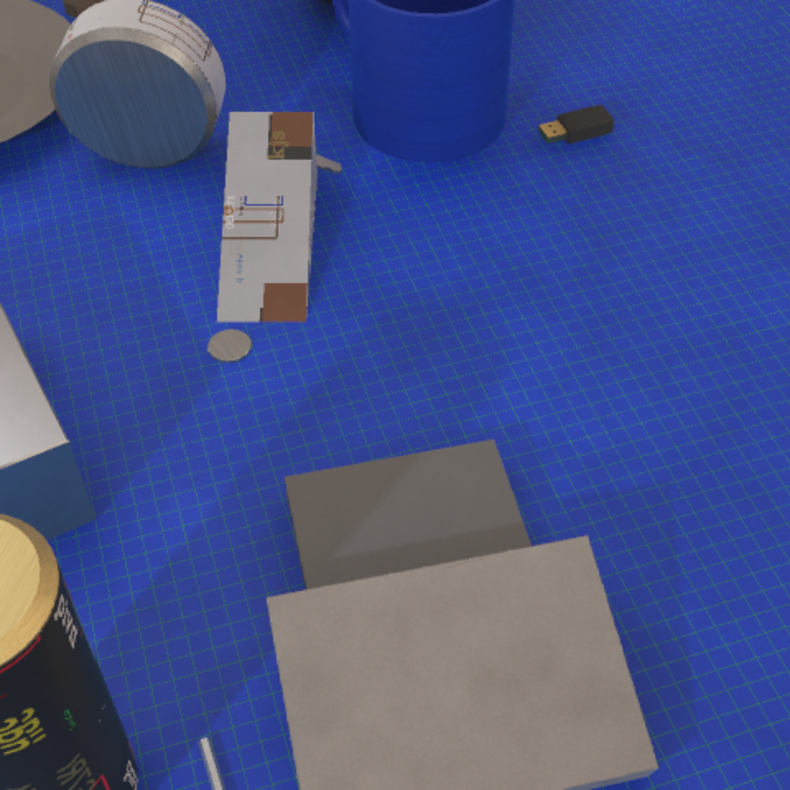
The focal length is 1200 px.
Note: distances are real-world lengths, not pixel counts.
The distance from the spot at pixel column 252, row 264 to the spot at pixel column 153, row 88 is 10.6 cm.
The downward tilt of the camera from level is 49 degrees.
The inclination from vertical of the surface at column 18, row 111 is 68 degrees.
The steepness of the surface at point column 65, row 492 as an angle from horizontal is 90 degrees.
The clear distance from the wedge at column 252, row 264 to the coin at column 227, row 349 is 0.7 cm.
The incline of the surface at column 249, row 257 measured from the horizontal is 20 degrees.
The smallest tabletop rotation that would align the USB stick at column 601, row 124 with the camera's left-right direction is 21 degrees.
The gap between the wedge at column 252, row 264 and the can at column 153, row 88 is 0.7 cm.
